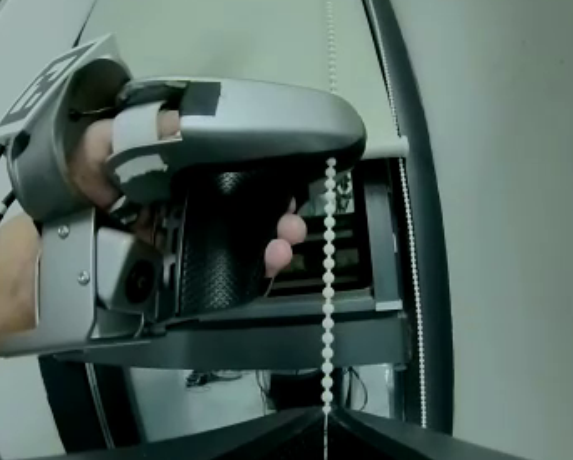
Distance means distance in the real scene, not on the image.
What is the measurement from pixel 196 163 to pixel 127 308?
0.072 metres

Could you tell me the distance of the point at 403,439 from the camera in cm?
4.5

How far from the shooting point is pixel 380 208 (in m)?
0.304

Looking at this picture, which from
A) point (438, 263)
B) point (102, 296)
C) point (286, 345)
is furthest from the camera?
point (286, 345)

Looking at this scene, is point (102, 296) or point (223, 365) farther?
point (223, 365)

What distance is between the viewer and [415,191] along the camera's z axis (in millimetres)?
264

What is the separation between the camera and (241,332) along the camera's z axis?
321 mm

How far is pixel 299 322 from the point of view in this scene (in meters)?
0.304

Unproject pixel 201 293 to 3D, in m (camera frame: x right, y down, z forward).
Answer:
(-0.046, 0.032, 0.130)

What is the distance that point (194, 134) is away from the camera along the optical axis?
0.344 feet

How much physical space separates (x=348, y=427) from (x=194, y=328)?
1.085ft

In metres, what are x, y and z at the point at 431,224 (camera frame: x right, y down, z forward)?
(0.158, -0.011, 0.251)

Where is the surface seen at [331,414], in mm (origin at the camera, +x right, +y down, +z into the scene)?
(14, 62, 70)

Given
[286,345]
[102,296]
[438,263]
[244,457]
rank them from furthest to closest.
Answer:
[286,345] > [438,263] > [102,296] > [244,457]

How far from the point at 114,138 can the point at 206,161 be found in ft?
0.150

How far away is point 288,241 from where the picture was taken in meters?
0.136

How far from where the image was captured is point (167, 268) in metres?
0.135

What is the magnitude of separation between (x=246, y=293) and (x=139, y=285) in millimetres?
53

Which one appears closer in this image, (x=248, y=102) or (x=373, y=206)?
(x=248, y=102)

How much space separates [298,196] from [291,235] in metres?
0.022

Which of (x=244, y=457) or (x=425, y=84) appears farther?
(x=425, y=84)

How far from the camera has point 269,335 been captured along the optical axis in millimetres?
309

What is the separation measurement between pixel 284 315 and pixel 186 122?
0.849 ft
